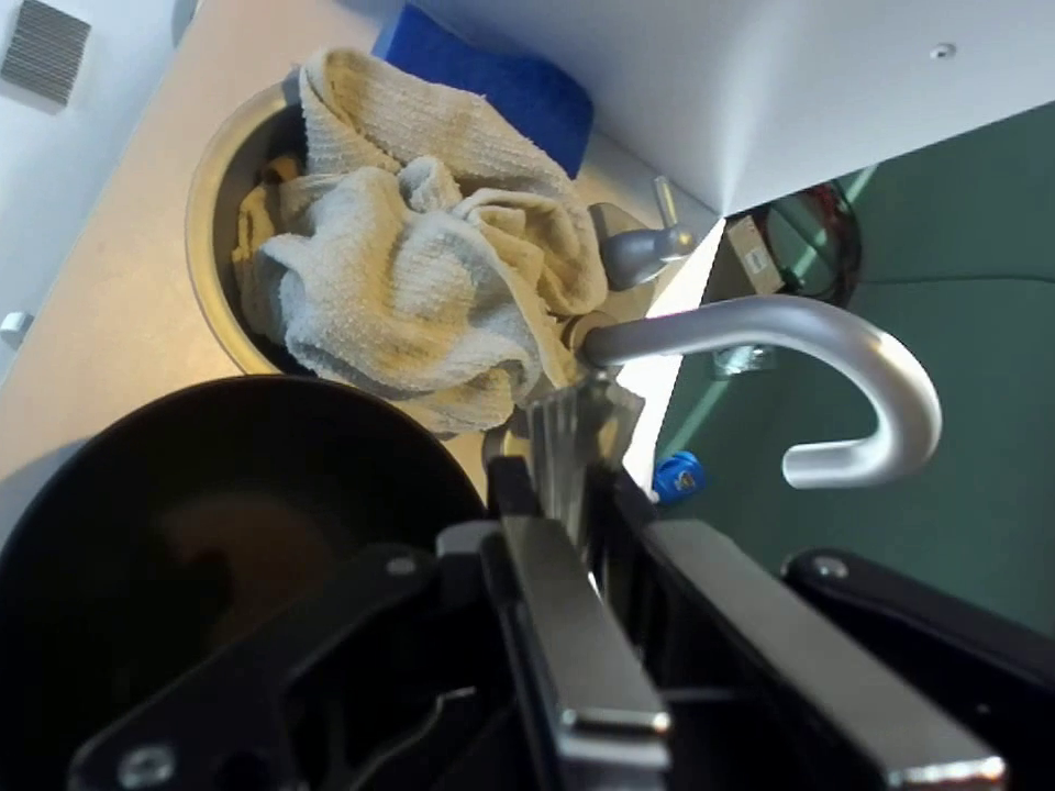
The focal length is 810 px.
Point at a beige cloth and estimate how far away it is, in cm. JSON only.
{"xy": [428, 265], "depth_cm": 33.3}
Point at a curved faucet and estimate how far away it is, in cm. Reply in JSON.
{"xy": [793, 322], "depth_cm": 29.4}
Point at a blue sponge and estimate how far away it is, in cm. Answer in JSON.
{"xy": [525, 86], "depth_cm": 38.5}
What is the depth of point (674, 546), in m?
0.130
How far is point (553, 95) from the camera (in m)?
0.393
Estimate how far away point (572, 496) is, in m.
0.144
